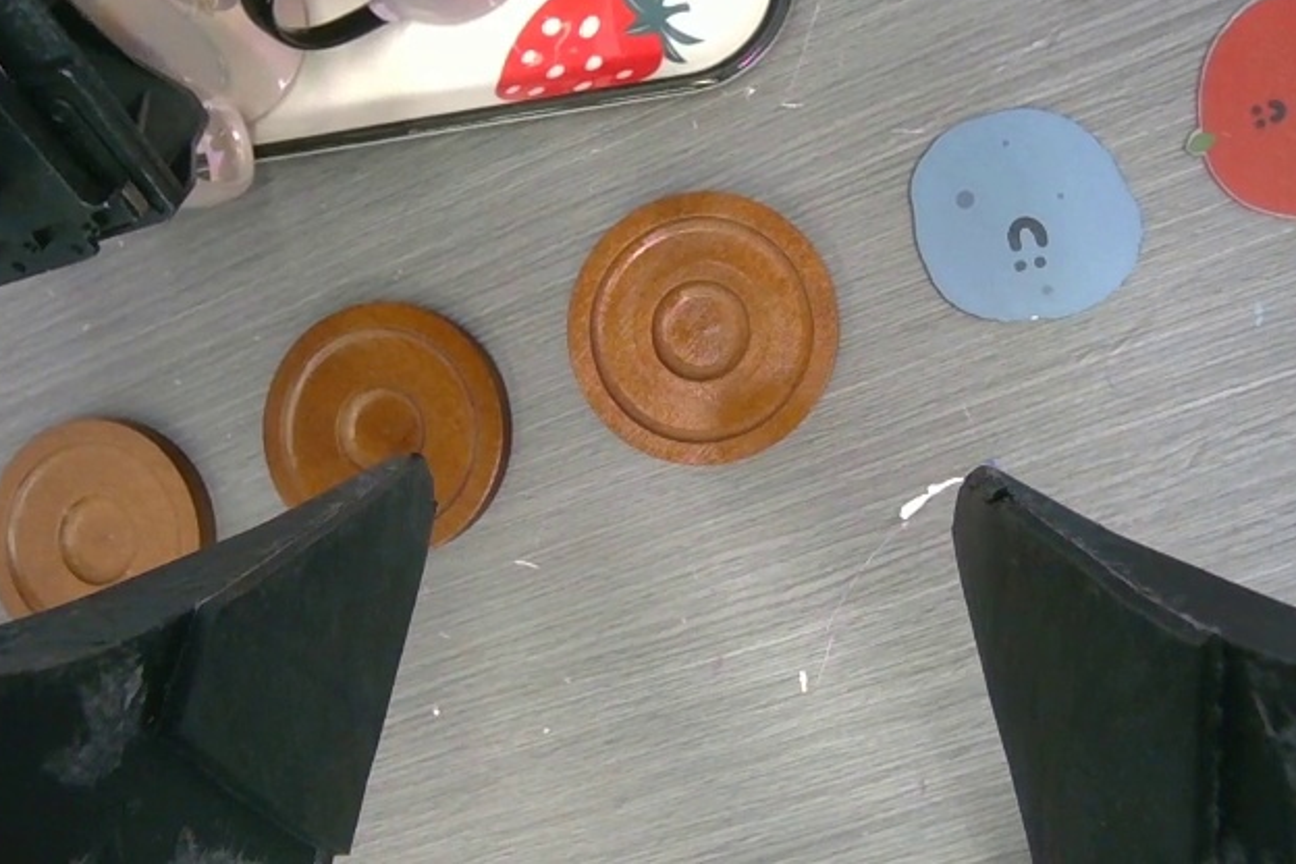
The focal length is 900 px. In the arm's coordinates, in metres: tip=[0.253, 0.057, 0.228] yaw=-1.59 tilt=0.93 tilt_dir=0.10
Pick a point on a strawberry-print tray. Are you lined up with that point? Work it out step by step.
Strawberry-print tray: at (640, 21)
Where the gripper would land if it went straight down: (787, 446)
Offset right in the image ≈ -0.058 m
Offset up in the image ≈ 0.177 m
Image right, in the arm's axes = (cos(yaw), sin(yaw)) = (cos(-1.59), sin(-1.59)) = (-0.019, -1.000)
Image up, in the arm's axes = (-sin(yaw), cos(yaw)) = (1.000, -0.019)
Move = offset right × image right + offset up × image up = -0.058 × (-0.019, -1.000) + 0.177 × (1.000, -0.019) = (0.178, 0.055) m
Target = tip + move = (0.253, 0.057) + (0.178, 0.055) = (0.431, 0.112) m
Distance to move = √(0.178² + 0.055²) = 0.186 m
Lined up (within 0.02 m)? 0.186 ≥ 0.02, so no
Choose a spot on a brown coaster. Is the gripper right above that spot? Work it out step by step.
Brown coaster: at (700, 304)
Where the gripper would land if it went straight down: (787, 446)
Offset right in the image ≈ -0.033 m
Offset up in the image ≈ 0.058 m
Image right, in the arm's axes = (cos(yaw), sin(yaw)) = (cos(-1.59), sin(-1.59)) = (-0.019, -1.000)
Image up, in the arm's axes = (-sin(yaw), cos(yaw)) = (1.000, -0.019)
Move = offset right × image right + offset up × image up = -0.033 × (-0.019, -1.000) + 0.058 × (1.000, -0.019) = (0.059, 0.032) m
Target = tip + move = (0.253, 0.057) + (0.059, 0.032) = (0.312, 0.089) m
Distance to move = √(0.059² + 0.032²) = 0.067 m
Lined up (within 0.02 m)? 0.067 ≥ 0.02, so no
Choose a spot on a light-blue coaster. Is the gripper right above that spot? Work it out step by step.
Light-blue coaster: at (1024, 208)
Where the gripper would land if it went straight down: (787, 446)
Offset right in the image ≈ 0.094 m
Offset up in the image ≈ 0.093 m
Image right, in the arm's axes = (cos(yaw), sin(yaw)) = (cos(-1.59), sin(-1.59)) = (-0.019, -1.000)
Image up, in the arm's axes = (-sin(yaw), cos(yaw)) = (1.000, -0.019)
Move = offset right × image right + offset up × image up = 0.094 × (-0.019, -1.000) + 0.093 × (1.000, -0.019) = (0.091, -0.096) m
Target = tip + move = (0.253, 0.057) + (0.091, -0.096) = (0.344, -0.039) m
Distance to move = √(0.091² + (-0.096)²) = 0.132 m
Lined up (within 0.02 m)? 0.132 ≥ 0.02, so no
